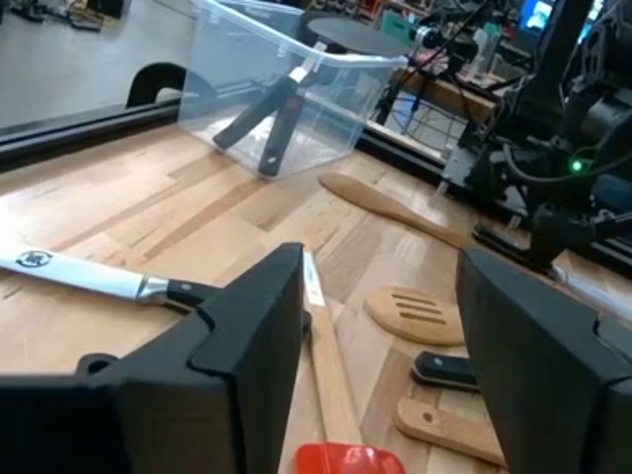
how far to the red spatula from the fingertips
No need to be exact. Looks like 204 millimetres.
